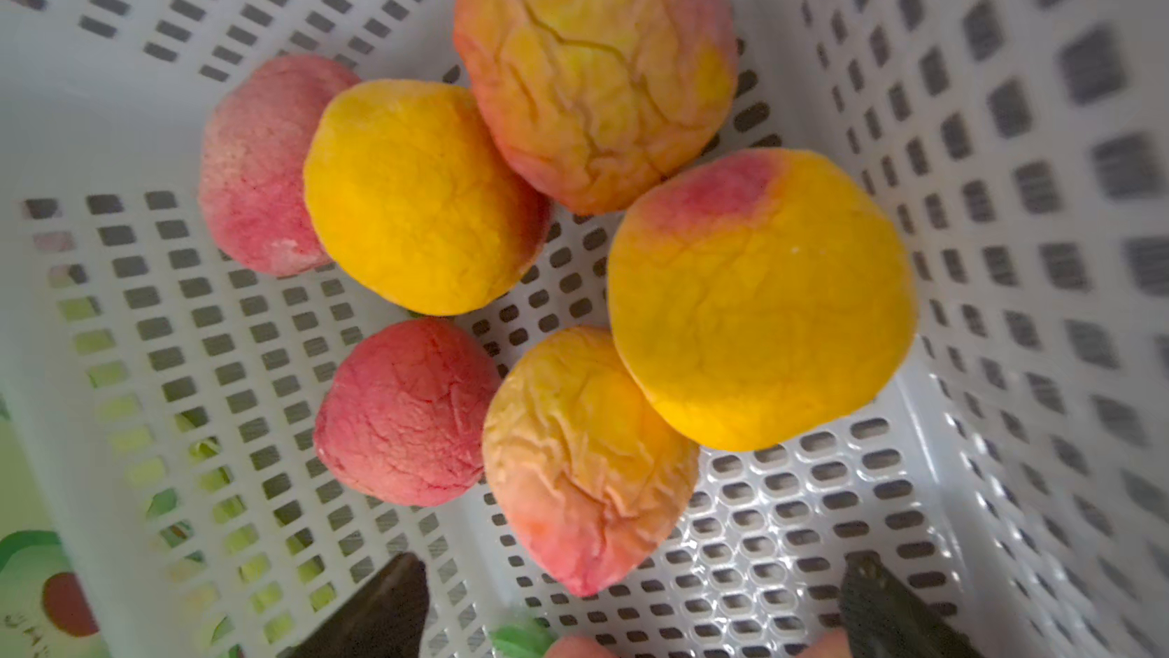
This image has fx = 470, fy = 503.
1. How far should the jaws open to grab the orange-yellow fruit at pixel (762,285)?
6.3 cm.
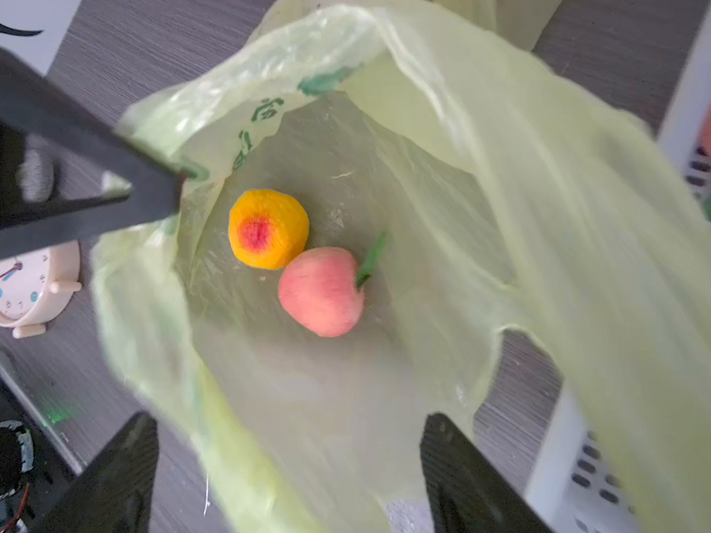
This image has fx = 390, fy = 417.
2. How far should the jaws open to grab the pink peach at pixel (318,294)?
5.8 cm.
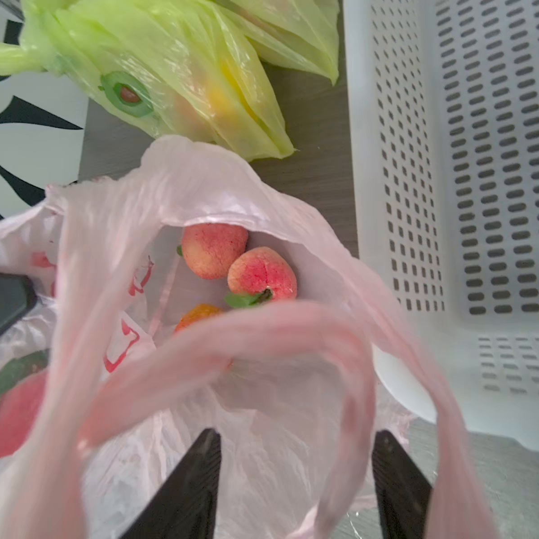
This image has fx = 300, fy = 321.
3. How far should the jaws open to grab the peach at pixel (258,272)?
3.7 cm.
